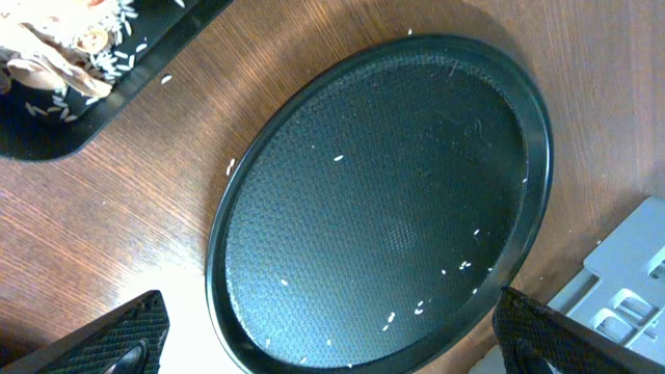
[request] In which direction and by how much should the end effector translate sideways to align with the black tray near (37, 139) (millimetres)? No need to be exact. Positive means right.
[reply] -148
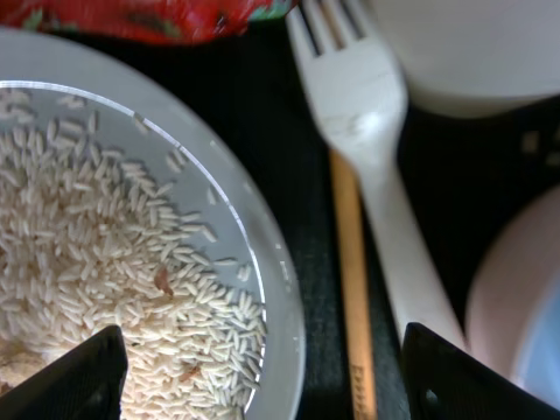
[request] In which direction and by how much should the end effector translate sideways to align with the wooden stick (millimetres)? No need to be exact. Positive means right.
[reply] 27
